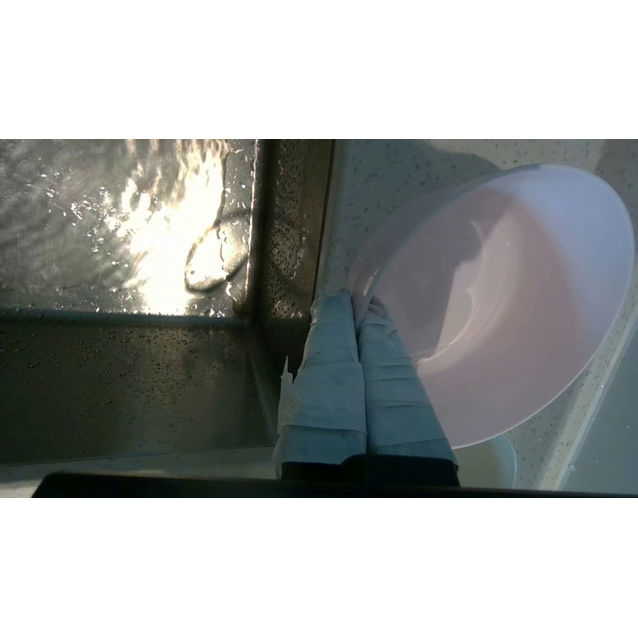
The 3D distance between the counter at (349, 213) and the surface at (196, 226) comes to 23.5 cm.
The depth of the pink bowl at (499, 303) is 19.3 cm.
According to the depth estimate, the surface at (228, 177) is 34.3 cm from the camera.
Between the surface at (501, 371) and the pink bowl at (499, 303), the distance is 4.1 cm.
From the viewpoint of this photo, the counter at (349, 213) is 17.0 cm away.
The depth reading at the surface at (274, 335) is 31.4 cm.
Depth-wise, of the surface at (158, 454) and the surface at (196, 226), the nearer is the surface at (158, 454).
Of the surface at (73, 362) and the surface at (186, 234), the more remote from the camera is the surface at (186, 234).
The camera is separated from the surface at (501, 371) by 19.1 cm.
